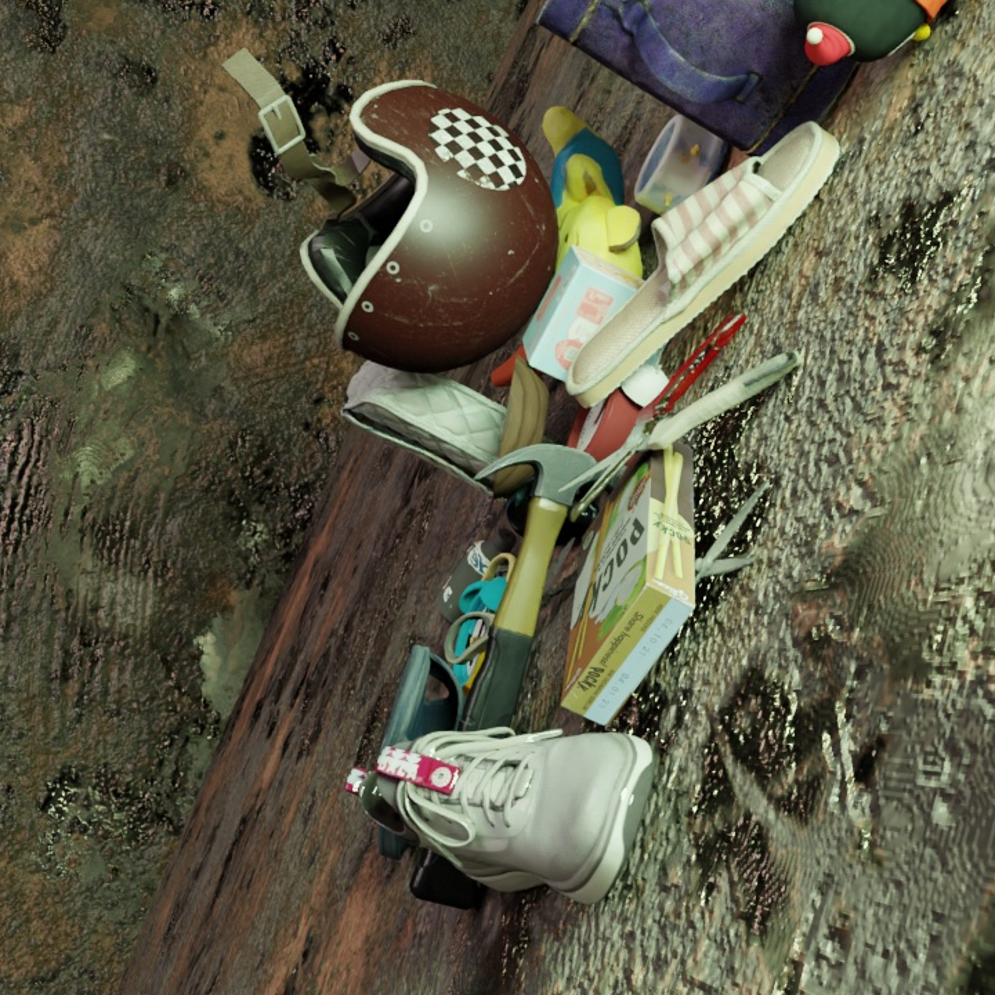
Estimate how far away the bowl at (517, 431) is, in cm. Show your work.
Edges: (521, 351), (497, 495)
Actual size across the line of sight ≈ 11.9 cm
Size in the image = √((521 − 497)² + (495 − 351)²) = 146 px
Focal length ≈ 1270 px
Depth = focal length × actual size ÷ size in the image = 1270 × 11.9 ÷ 146 = 103.5 cm
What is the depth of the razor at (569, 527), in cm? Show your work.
Edges: (506, 499), (590, 523)
Actual size across the line of sight ≈ 7.0 cm
Size in the image = √((590 − 506)² + (523 − 499)²) = 87 px
Depth = focal length × actual size ÷ size in the image = 1270 × 7.0 ÷ 87 = 102.2 cm
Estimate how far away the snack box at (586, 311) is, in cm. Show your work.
Edges: (603, 260), (543, 373)
Actual size across the line of sight ≈ 10.5 cm
Size in the image = √((603 − 543)² + (373 − 260)²) = 128 px
Depth = focal length × actual size ÷ size in the image = 1270 × 10.5 ÷ 128 = 104.2 cm
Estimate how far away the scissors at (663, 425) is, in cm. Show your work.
Edges: (568, 511), (799, 353)
Actual size across the line of sight ≈ 18.0 cm
Size in the image = √((799 − 568)² + (511 − 353)²) = 280 px
Depth = focal length × actual size ÷ size in the image = 1270 × 18.0 ÷ 280 = 81.6 cm
